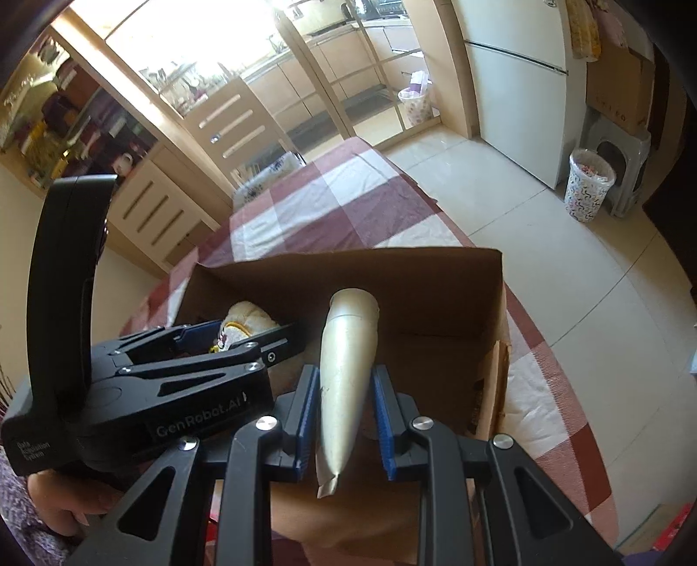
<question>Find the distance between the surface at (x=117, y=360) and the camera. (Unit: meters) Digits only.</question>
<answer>0.10</answer>
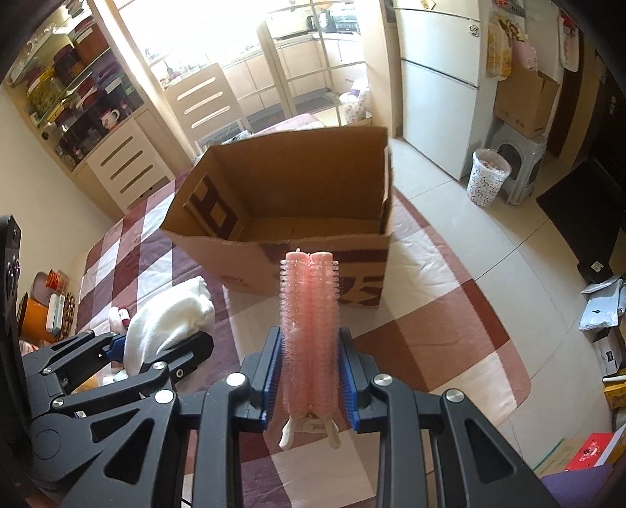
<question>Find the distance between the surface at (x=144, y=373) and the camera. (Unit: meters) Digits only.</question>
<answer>0.09</answer>
